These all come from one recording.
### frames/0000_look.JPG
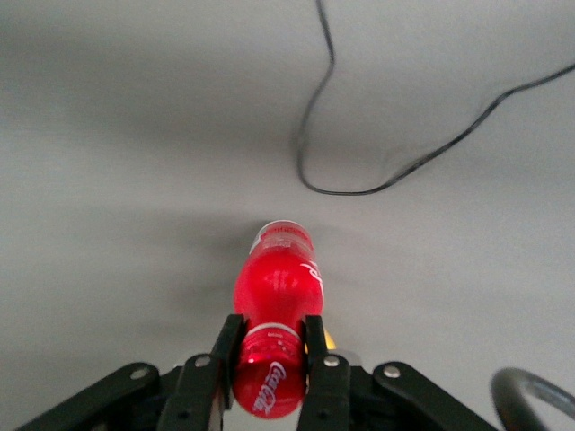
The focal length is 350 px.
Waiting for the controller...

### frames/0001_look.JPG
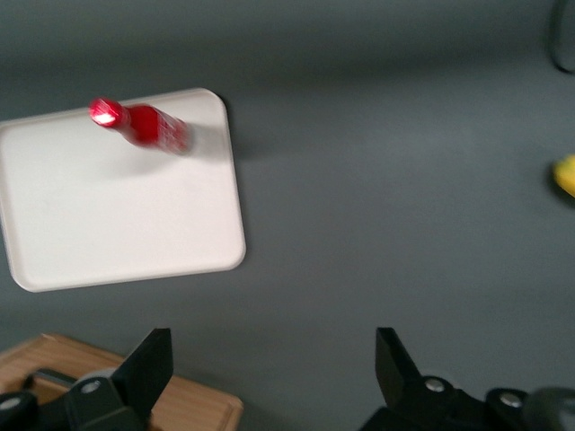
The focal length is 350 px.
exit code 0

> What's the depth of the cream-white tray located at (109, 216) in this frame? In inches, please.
The z-distance from the camera to the cream-white tray located at (109, 216) is 21.0 inches.
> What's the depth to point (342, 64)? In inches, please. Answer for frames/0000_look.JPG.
Measured from the camera, point (342, 64) is 13.1 inches away.
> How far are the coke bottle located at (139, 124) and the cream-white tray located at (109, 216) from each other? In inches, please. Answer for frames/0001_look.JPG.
Going straight from the coke bottle located at (139, 124) to the cream-white tray located at (109, 216) covers 8.4 inches.
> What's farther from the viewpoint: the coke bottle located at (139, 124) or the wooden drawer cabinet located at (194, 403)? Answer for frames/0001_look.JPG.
Comparing the coke bottle located at (139, 124) with the wooden drawer cabinet located at (194, 403), the object at greater depth is the wooden drawer cabinet.
